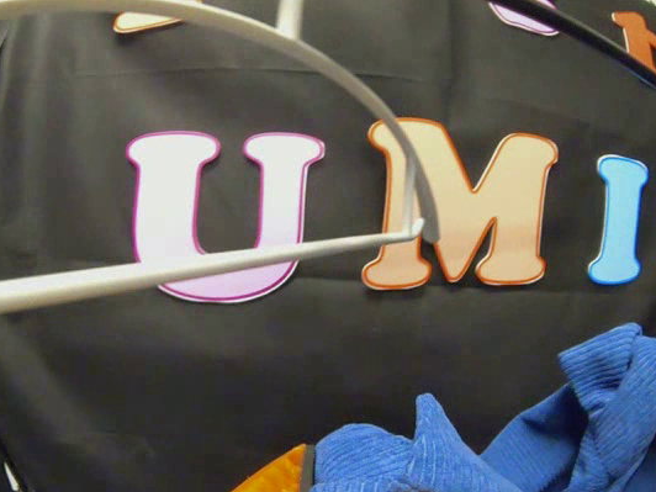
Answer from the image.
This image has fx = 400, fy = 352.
camera depth of the point at (99, 169) (inches): 22.8
the point at (141, 477) camera depth (inches): 22.1
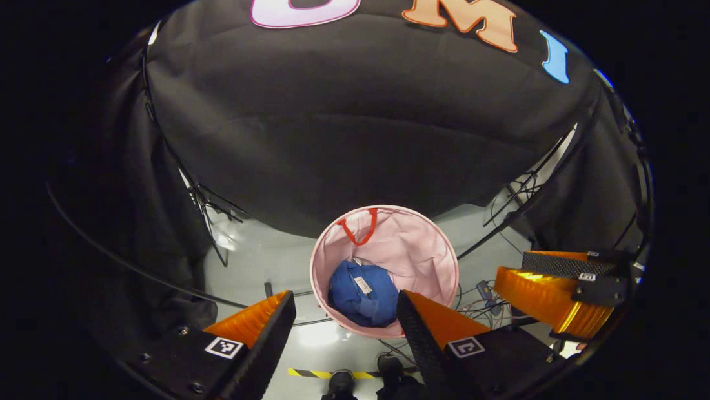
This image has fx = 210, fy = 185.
camera depth of the blue garment at (363, 293) (inches): 23.7
the round pink hamper at (424, 252) camera depth (inches): 21.8
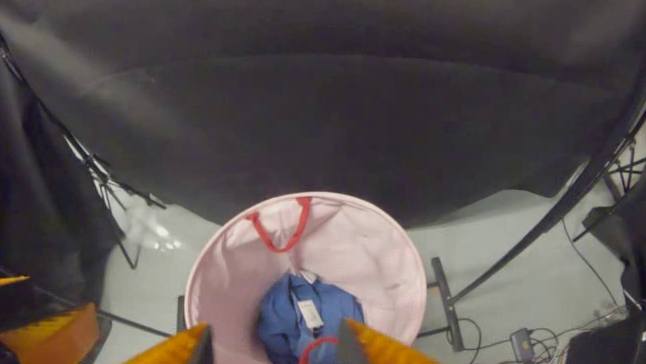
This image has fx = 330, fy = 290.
camera depth of the point at (381, 342) (inches): 4.9
the point at (157, 356) camera depth (inches): 3.8
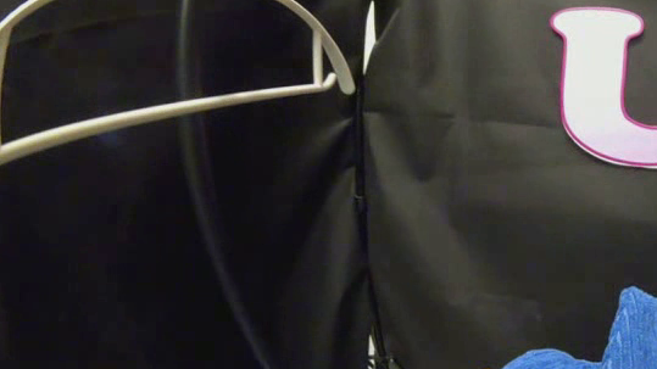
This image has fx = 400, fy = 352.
camera depth of the point at (241, 23) (inches): 20.6
the point at (475, 116) camera depth (inches): 25.4
